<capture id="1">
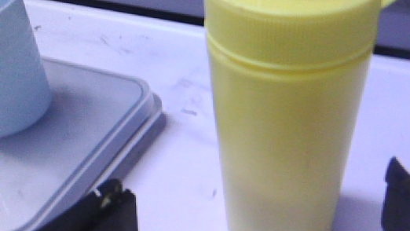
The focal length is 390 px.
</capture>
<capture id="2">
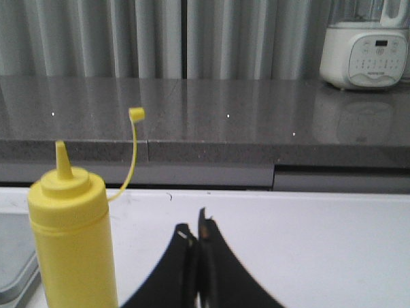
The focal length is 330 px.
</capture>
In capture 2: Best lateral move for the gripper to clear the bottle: right.
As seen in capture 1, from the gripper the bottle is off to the right.
